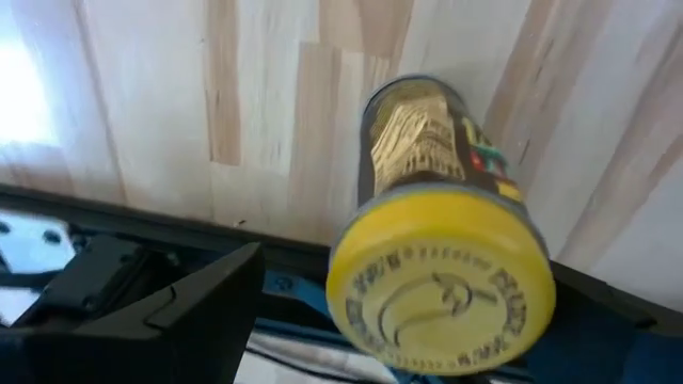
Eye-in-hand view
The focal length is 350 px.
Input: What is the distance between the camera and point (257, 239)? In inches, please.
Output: 8.2 in
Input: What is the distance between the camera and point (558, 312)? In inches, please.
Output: 3.0 in
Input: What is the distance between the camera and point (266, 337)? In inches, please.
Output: 11.0 in
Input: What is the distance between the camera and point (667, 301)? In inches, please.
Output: 8.2 in
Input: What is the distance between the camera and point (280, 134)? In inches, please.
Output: 6.9 in
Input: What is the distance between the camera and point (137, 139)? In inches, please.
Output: 7.3 in
